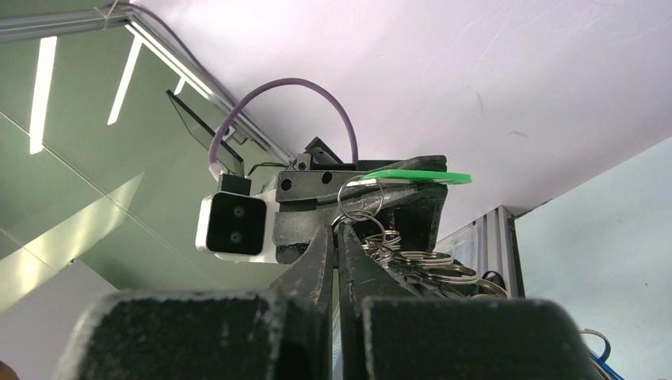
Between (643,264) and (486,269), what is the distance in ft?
0.803

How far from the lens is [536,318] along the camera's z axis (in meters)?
0.033

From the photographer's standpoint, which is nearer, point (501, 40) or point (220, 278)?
point (501, 40)

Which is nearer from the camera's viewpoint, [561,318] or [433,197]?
[561,318]

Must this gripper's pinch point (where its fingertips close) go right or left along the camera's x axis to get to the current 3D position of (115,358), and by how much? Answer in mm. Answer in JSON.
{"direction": "left", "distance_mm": 20}

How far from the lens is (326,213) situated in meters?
0.193

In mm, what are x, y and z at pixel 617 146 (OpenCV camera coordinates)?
(501, -80, 606)

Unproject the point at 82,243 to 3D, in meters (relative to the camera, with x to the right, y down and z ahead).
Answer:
(-1.554, 0.315, 2.041)

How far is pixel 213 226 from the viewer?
22.2cm

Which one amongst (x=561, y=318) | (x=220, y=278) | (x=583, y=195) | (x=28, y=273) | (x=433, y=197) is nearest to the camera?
(x=561, y=318)

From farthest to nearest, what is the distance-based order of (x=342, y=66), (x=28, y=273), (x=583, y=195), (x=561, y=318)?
(x=28, y=273), (x=342, y=66), (x=583, y=195), (x=561, y=318)

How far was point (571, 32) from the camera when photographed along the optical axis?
0.544 metres

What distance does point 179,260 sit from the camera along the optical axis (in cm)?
179.3

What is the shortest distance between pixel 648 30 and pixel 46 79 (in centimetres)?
207.3

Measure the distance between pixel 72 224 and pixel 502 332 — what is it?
2525 millimetres

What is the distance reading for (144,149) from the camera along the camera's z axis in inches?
58.64

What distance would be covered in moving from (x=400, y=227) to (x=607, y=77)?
591 millimetres

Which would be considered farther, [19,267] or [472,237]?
[19,267]

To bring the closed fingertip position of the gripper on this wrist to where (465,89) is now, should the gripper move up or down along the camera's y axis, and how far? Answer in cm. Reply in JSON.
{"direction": "up", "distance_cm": 21.2}

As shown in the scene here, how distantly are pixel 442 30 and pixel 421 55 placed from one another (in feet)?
0.183

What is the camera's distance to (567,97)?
1.952ft

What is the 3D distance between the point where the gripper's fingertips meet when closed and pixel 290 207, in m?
0.072

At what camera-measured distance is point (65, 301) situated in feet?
6.009

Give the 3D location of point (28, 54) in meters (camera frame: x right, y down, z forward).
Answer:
(-1.373, -0.609, 1.498)

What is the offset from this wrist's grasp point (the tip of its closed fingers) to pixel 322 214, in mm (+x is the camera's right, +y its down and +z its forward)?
(-9, -4, 46)

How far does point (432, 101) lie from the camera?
2.226 feet

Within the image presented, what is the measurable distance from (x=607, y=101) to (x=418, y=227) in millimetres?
596
